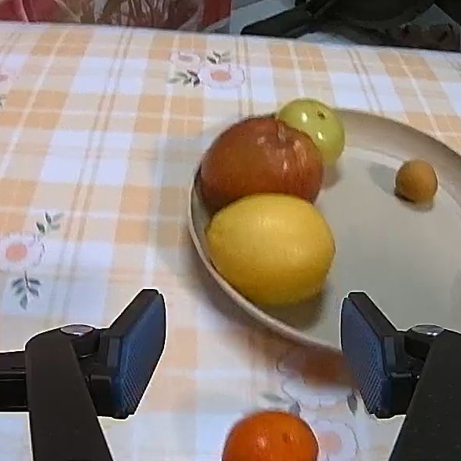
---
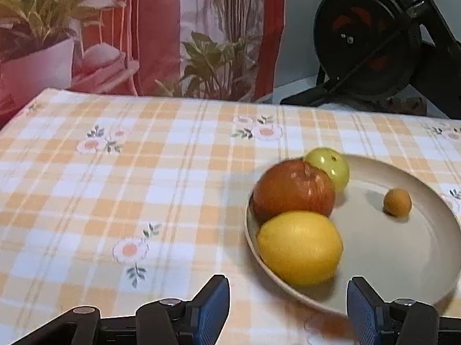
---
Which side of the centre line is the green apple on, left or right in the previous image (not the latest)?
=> right
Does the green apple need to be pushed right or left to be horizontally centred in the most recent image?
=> left
